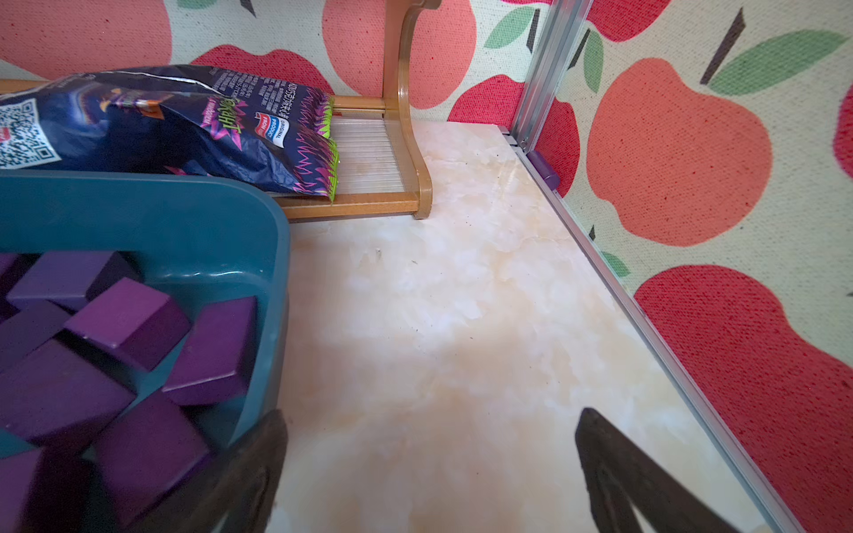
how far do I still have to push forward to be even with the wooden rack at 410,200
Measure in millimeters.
roughly 175 mm
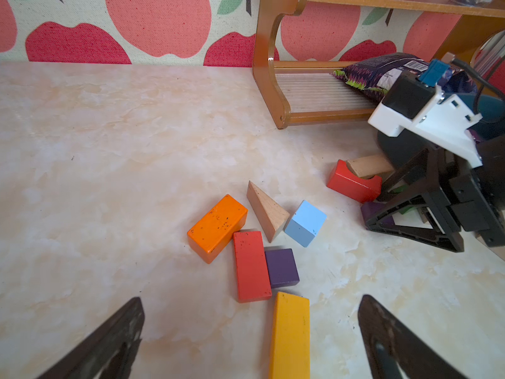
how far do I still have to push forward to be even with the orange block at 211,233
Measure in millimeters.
roughly 98 mm
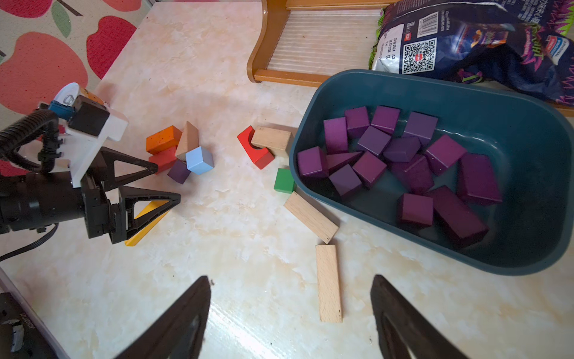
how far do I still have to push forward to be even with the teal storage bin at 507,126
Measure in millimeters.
roughly 156 mm
